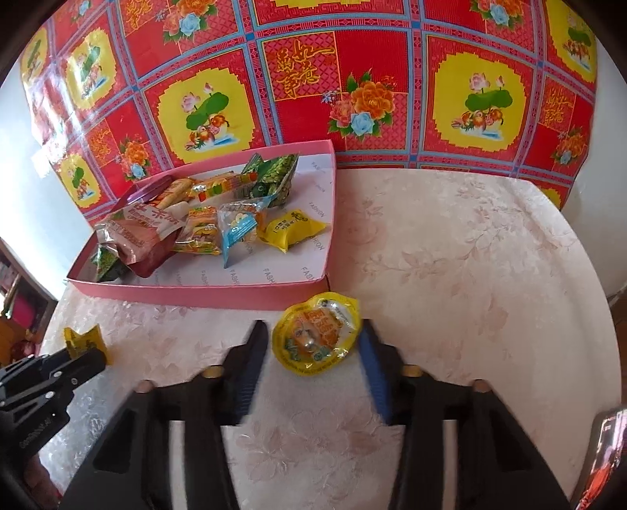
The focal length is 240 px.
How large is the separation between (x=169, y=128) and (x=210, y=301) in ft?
0.721

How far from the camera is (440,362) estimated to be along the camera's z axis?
0.109 meters

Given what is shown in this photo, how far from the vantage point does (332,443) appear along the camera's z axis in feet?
0.300

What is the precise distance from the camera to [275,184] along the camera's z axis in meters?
0.192

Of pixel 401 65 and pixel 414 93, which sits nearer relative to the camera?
pixel 401 65

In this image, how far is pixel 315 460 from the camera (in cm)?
8.6

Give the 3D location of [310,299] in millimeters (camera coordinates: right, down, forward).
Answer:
(-2, 19, 124)

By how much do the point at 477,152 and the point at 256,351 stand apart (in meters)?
0.286

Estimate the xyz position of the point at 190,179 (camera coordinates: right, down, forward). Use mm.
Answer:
(-144, -96, 242)

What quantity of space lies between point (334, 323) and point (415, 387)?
0.177 feet

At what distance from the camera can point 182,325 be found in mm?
145

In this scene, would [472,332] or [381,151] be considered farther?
[381,151]

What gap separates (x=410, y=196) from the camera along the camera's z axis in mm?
200

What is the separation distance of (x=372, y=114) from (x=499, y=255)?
0.172 meters

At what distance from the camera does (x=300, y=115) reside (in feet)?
0.675

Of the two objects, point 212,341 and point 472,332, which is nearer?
point 472,332

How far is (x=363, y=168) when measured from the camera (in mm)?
247

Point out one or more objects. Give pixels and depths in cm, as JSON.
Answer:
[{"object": "round yellow jelly cup", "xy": [316, 338], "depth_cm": 11.1}, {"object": "yellow candy", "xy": [294, 228], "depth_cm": 16.2}, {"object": "round table", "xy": [470, 255], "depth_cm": 14.9}]
